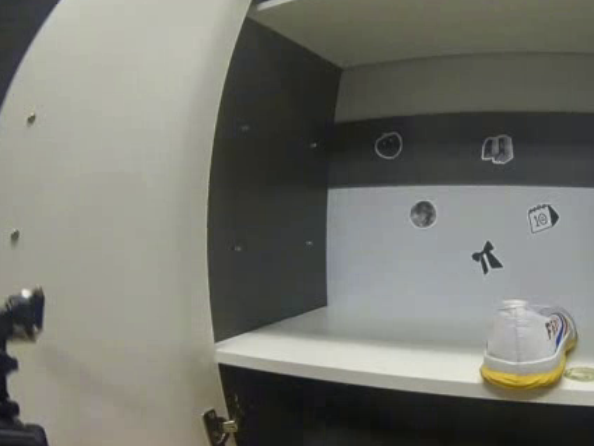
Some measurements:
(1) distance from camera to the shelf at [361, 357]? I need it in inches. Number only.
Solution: 16.6
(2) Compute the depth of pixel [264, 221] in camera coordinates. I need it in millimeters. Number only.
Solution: 580
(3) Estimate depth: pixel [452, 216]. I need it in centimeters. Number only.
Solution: 59.0
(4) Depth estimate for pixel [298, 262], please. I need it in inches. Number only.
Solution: 25.3
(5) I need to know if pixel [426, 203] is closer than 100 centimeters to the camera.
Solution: yes
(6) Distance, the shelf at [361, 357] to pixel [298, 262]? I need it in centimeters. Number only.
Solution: 24.4
